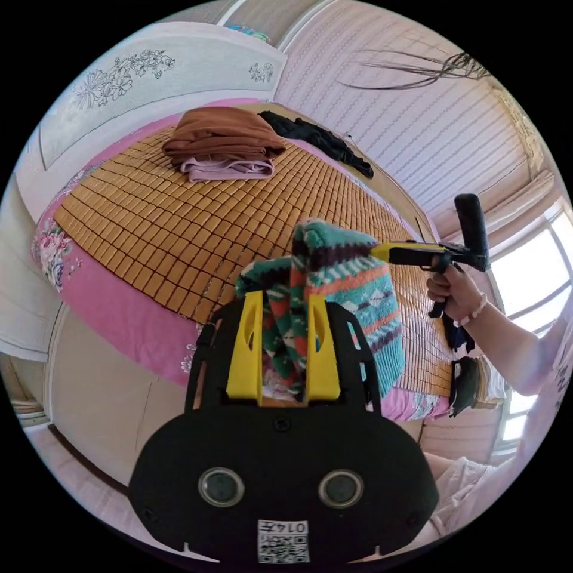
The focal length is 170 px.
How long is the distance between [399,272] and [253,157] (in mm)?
618

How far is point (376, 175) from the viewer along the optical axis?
1024 mm

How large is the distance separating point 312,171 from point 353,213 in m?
0.237

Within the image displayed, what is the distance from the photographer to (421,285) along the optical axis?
644 mm

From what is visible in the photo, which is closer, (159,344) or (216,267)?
(159,344)

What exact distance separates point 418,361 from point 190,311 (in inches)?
26.28

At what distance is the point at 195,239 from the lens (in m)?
0.272

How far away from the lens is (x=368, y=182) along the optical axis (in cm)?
83.4

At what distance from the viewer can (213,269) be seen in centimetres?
26.8

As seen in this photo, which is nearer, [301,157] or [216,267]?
[216,267]

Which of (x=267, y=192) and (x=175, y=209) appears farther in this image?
(x=267, y=192)

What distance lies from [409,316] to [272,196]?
22.90 inches

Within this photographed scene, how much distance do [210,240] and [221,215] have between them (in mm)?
67

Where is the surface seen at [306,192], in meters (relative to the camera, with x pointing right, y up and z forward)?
(0.053, 0.312, 0.472)

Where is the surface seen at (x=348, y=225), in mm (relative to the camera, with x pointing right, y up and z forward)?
(193, 217, 507)

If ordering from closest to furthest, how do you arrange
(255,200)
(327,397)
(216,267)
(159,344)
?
(327,397) → (159,344) → (216,267) → (255,200)

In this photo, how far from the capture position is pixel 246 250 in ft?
1.001

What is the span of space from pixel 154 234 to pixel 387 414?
2.225 ft

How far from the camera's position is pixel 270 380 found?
24.8 centimetres

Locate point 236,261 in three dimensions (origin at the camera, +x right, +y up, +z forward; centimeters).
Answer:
(-9.7, 5.5, 29.1)

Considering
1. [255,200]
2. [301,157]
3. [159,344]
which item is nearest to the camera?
[159,344]

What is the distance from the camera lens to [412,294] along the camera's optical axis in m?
0.560

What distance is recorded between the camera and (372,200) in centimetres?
72.3
